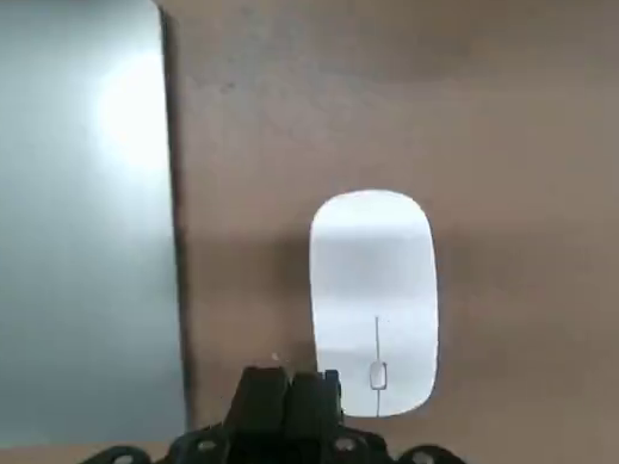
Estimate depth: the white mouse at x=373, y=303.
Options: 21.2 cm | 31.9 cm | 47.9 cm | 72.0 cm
21.2 cm

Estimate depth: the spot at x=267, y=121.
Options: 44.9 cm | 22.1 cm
22.1 cm

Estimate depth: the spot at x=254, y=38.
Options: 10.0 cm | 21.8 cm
21.8 cm

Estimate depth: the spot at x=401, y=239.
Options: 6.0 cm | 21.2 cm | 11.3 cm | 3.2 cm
21.2 cm

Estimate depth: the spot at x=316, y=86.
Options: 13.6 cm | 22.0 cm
22.0 cm

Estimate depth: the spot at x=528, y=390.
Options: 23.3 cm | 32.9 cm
23.3 cm

